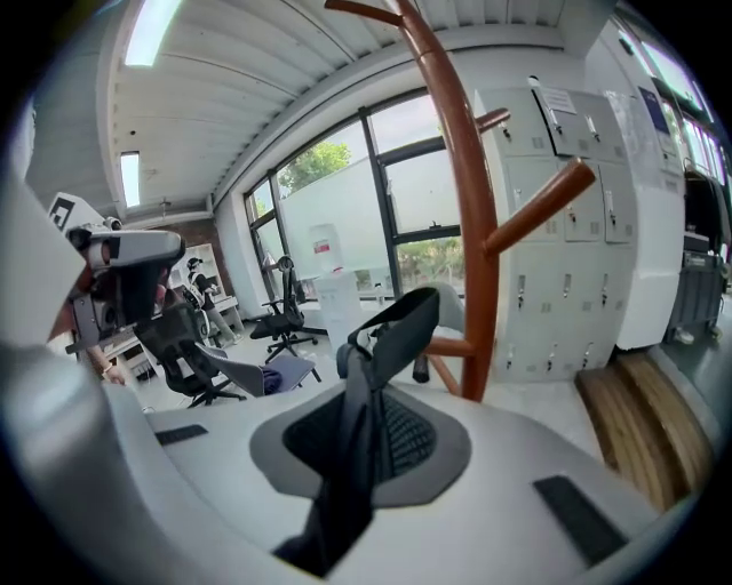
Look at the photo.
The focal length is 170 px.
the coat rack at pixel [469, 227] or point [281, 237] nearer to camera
coat rack at pixel [469, 227]
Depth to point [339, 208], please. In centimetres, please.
193.9
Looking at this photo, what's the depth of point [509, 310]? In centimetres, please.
83.4
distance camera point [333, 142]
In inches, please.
65.9
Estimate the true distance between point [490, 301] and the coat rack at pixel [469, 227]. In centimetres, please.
6.3
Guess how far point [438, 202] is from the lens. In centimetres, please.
146.8
